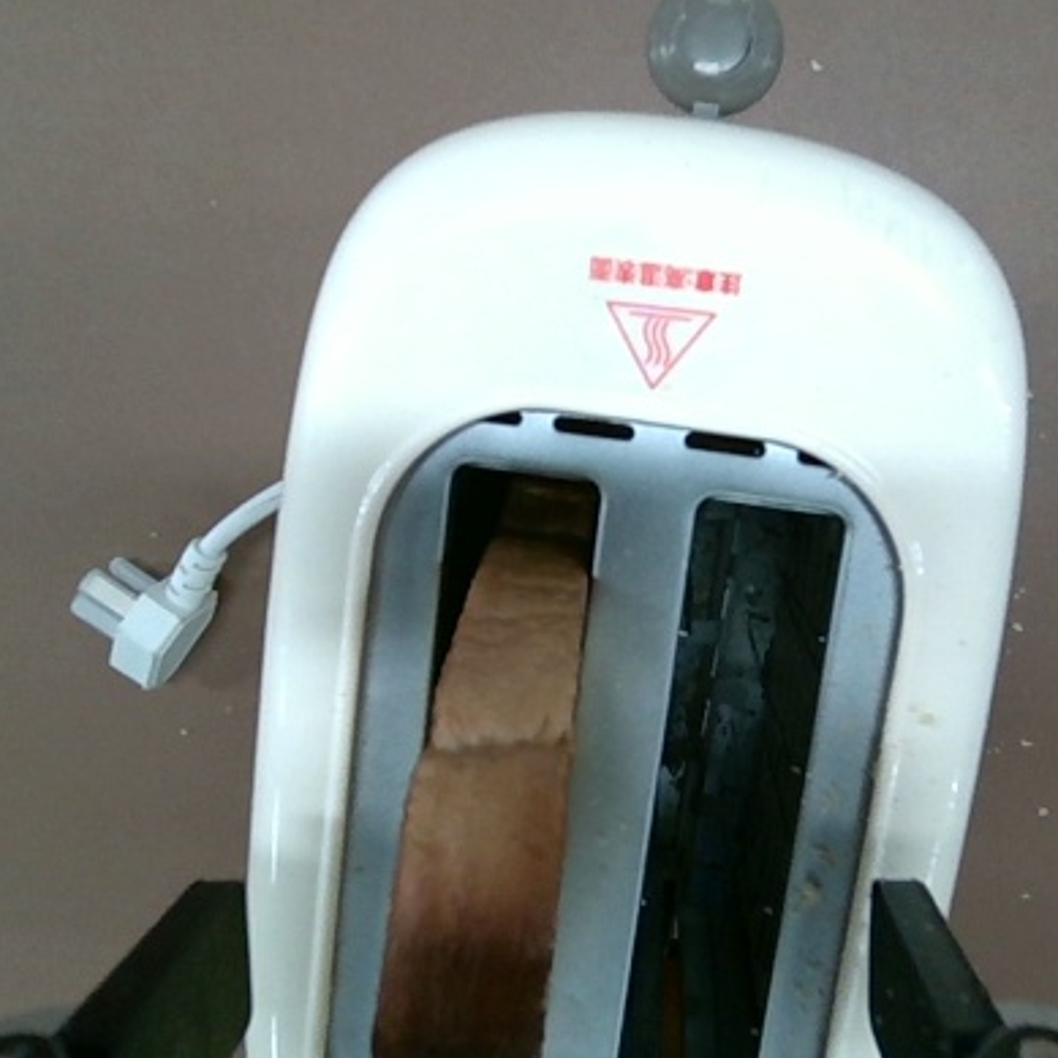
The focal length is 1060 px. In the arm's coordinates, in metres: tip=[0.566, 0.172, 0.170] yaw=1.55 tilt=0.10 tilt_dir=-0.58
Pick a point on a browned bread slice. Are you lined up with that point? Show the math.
Browned bread slice: pixel (488, 885)
Going straight down, the gripper lands at: (562, 902)
Gap right in the image ≈ -0.003 m
Gap up in the image ≈ 0.027 m
Image right, in the arm's axes = (cos(yaw), sin(yaw)) = (cos(1.55), sin(1.55)) = (0.021, 1.000)
Image up, in the arm's axes = (-sin(yaw), cos(yaw)) = (-1.000, 0.021)
Move = gap right × image right + gap up × image up = -0.003 × (0.021, 1.000) + 0.027 × (-1.000, 0.021) = (-0.027, -0.002) m
Target = tip + move = (0.566, 0.172) + (-0.027, -0.002) = (0.539, 0.170) m
Distance to move = √((-0.027)² + (-0.002)²) = 0.027 m
Lined up (within 0.02 m)? 0.027 ≥ 0.02, so no
